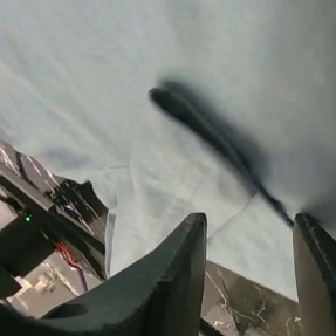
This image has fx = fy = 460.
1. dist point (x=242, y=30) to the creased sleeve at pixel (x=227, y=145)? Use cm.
About 4.5 centimetres apart.
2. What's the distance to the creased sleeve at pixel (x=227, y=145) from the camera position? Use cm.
Maybe 15.4 centimetres.
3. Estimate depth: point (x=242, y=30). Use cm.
Estimated at 11.9 centimetres.
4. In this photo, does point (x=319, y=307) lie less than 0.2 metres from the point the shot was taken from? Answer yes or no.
Yes
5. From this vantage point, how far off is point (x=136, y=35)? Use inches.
Maybe 6.3 inches.
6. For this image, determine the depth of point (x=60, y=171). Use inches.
I'd estimate 13.4 inches.
